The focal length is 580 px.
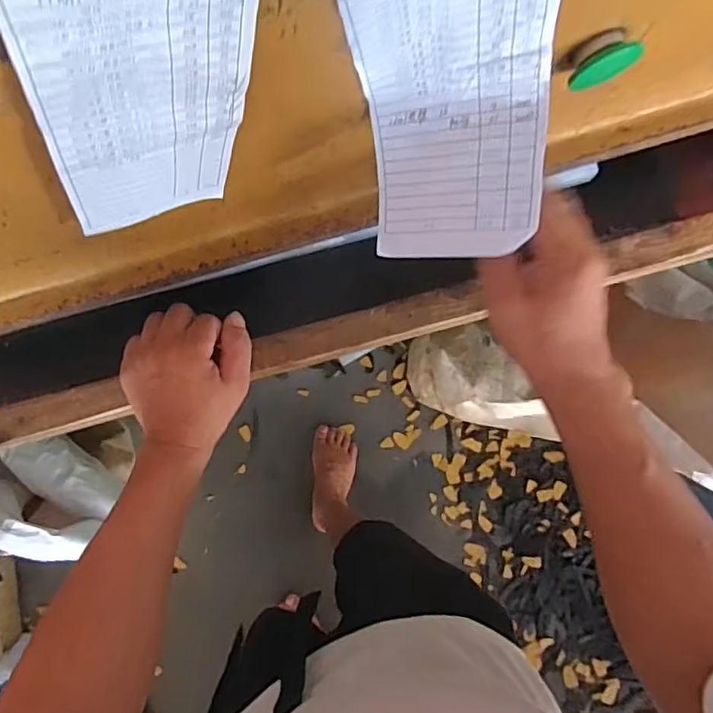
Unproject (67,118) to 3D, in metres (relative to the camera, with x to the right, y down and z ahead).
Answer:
(-0.126, -0.104, 0.234)

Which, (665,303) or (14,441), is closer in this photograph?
(14,441)

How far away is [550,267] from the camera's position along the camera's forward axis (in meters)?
0.391

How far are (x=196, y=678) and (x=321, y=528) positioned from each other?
0.433m

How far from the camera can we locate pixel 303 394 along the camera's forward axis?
1.415 meters

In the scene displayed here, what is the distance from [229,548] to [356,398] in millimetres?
469

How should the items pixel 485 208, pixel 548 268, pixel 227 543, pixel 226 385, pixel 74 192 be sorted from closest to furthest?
pixel 74 192 → pixel 485 208 → pixel 548 268 → pixel 226 385 → pixel 227 543

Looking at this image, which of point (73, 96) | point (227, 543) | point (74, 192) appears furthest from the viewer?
point (227, 543)

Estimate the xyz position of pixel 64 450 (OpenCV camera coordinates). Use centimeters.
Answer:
(-49.9, 16.1, 91.9)

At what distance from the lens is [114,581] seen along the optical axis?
0.374m

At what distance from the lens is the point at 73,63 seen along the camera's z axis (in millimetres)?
208

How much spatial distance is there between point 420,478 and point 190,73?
4.159 feet

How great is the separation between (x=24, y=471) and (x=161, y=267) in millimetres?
638

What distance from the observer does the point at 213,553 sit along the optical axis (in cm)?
134.7

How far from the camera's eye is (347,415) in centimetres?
141.0

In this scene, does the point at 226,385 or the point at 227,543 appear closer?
the point at 226,385

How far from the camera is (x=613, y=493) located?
401 millimetres

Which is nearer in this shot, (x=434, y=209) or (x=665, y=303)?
(x=434, y=209)

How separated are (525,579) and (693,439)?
658 mm

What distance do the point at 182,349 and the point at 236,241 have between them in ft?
0.325

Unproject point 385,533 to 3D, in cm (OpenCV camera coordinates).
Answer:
(3.8, 28.3, 94.2)

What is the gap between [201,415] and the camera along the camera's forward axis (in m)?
0.446

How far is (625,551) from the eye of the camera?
399mm
